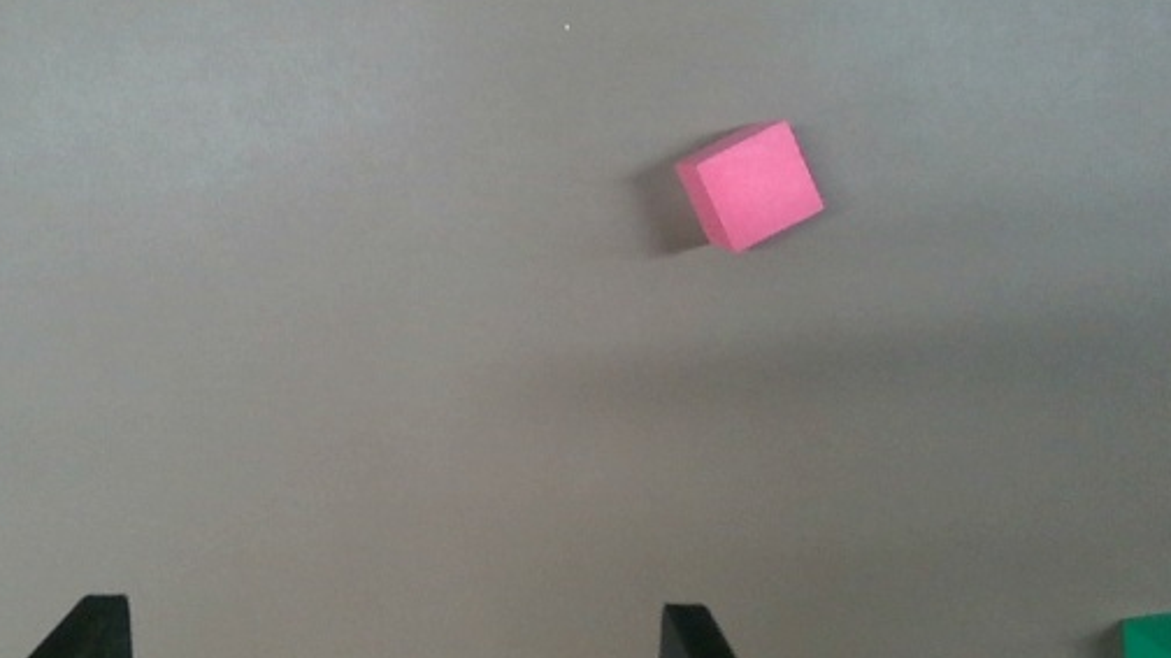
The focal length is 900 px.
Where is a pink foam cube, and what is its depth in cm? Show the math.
Pixel: (749, 182)
Opposite edges: (728, 138), (775, 234)
Size in the image = sqrt((775 - 728)**2 + (234 - 138)**2) = 107 px
Actual size ~ 6.4 cm
Distance from the camera = focal length * actual size / size in the image = 900 * 6.4 / 107 = 53.8 cm
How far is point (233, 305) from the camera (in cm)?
62.1
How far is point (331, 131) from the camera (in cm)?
59.7
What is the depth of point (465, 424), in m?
0.630
